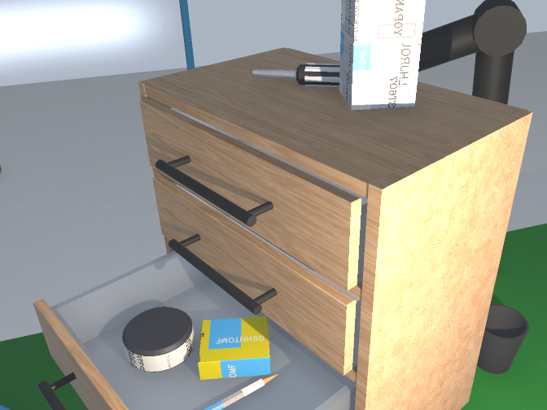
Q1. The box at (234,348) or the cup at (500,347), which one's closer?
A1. box

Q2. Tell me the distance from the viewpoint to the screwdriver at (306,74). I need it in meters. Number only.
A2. 0.591

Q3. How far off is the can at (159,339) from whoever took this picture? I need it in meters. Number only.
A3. 0.640

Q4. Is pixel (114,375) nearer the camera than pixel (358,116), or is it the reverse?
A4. pixel (358,116)

